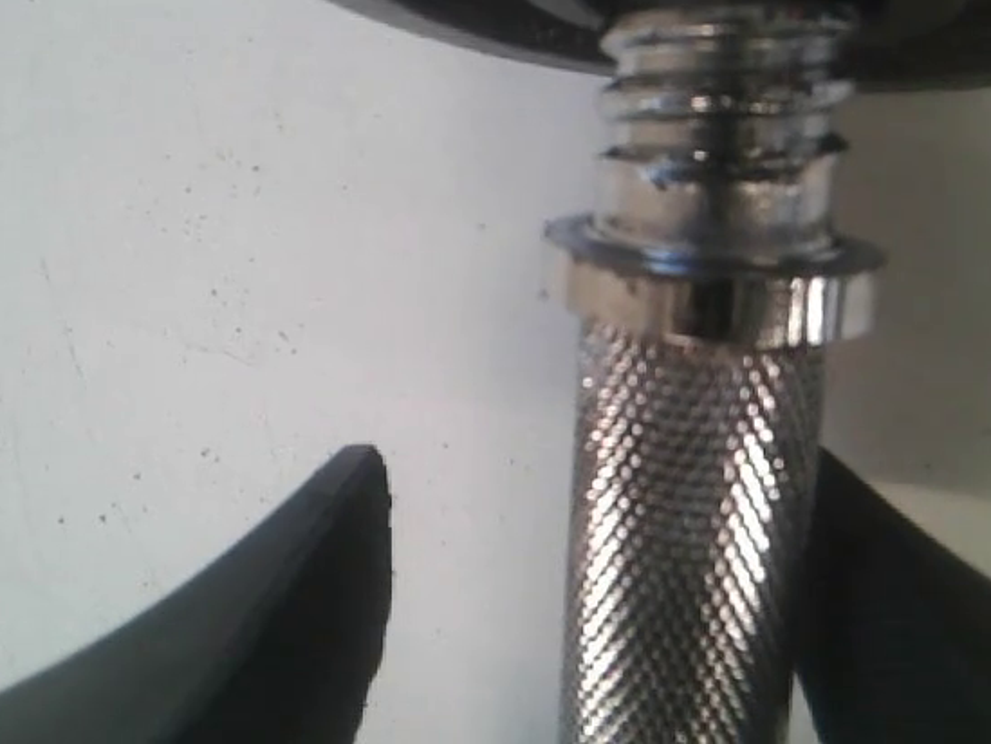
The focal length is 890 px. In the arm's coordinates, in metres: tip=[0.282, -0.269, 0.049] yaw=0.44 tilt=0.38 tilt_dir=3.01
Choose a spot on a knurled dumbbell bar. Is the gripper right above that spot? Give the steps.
Knurled dumbbell bar: at (695, 548)
Going straight down, the gripper lands at: (638, 428)
Error right in the picture ~ 0.021 m
Error up in the picture ~ 0.010 m (measured in the arm's xy plane; from this camera angle, the point appears below the landing spot)
Picture right, in the arm's axes = (cos(yaw), sin(yaw)) = (cos(0.44), sin(0.44)) = (0.905, 0.426)
Picture up, in the arm's axes = (-sin(yaw), cos(yaw)) = (-0.426, 0.905)
Move = error right * picture right + error up * picture up = 0.021 * (0.905, 0.426) + 0.010 * (-0.426, 0.905) = (0.015, 0.018) m
New position = tip + move = (0.282, -0.269) + (0.015, 0.018) = (0.297, -0.251) m
Length of the move = sqrt(0.015**2 + 0.018**2) = 0.023 m
Lined up (within 0.02 m)? 0.023 >= 0.02, so no
